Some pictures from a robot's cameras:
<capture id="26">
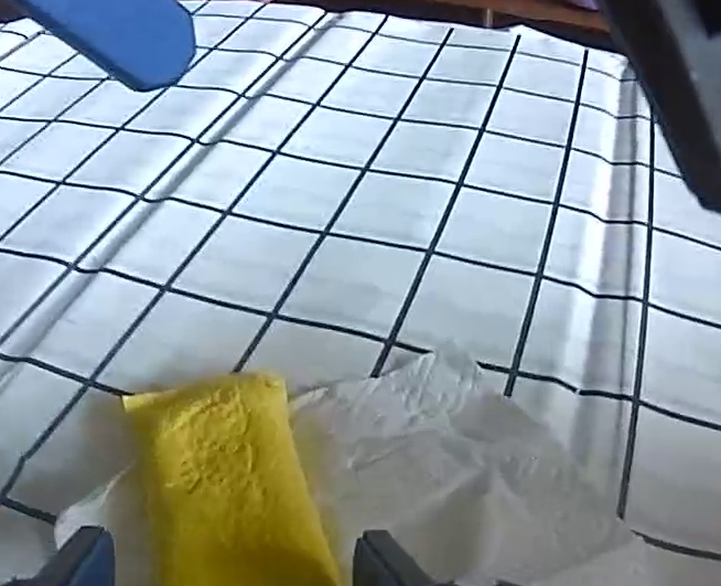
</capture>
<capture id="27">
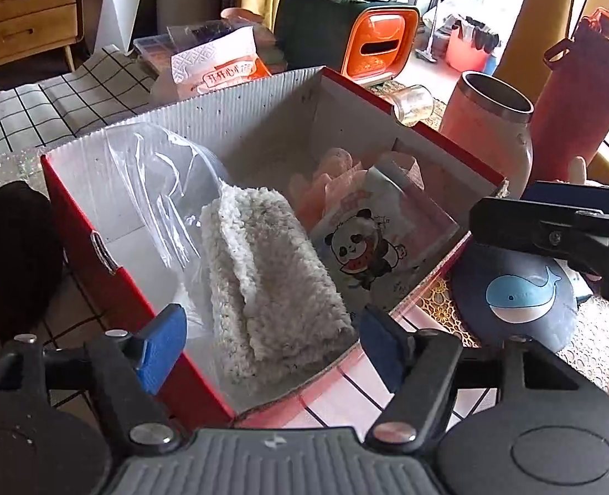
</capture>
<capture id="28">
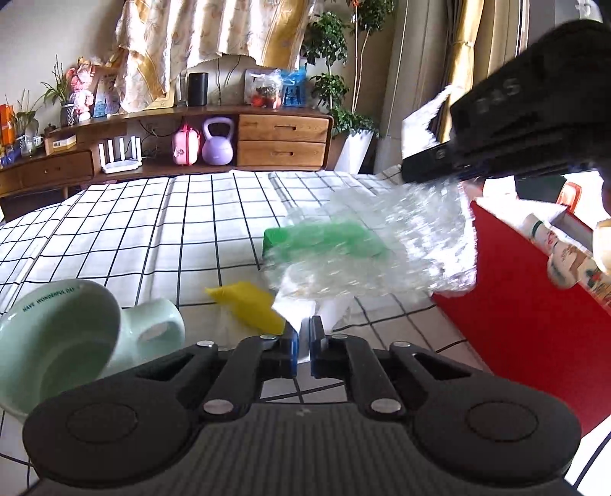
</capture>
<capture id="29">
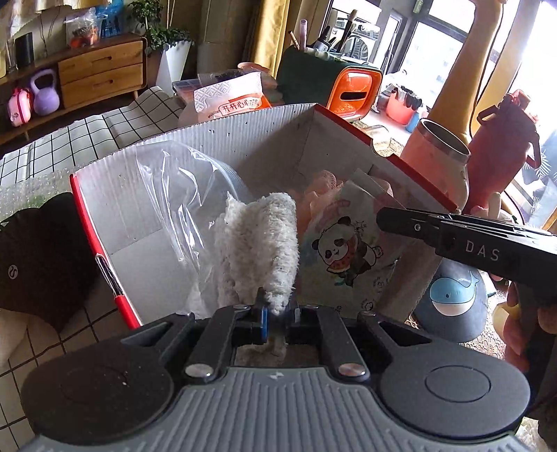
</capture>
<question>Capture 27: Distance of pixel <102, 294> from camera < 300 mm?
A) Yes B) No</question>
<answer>A)</answer>
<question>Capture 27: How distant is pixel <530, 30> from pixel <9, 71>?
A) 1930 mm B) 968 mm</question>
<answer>A)</answer>
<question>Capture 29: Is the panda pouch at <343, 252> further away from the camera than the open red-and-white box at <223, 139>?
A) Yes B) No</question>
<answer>B)</answer>
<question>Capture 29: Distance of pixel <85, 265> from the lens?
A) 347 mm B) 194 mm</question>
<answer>B)</answer>
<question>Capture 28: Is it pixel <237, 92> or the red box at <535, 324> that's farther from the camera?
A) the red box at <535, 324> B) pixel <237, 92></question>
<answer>B)</answer>
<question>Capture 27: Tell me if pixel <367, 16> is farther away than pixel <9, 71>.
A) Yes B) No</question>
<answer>B)</answer>
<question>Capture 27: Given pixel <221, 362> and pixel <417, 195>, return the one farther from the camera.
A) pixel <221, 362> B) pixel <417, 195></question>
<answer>B)</answer>
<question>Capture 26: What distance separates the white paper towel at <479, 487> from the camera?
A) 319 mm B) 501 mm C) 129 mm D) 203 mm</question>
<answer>D)</answer>
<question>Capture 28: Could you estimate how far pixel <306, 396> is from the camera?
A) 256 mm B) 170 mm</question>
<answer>B)</answer>
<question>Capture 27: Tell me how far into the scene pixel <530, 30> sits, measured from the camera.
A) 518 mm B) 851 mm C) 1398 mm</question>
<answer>B)</answer>
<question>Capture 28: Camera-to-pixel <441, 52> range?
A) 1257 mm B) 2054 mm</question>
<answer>A)</answer>
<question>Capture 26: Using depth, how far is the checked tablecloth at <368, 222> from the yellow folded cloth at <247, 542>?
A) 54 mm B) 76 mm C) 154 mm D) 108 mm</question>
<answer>C)</answer>
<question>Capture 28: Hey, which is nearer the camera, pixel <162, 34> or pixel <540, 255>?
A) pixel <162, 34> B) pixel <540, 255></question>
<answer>B)</answer>
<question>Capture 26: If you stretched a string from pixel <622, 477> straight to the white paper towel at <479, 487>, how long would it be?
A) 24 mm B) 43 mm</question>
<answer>B)</answer>
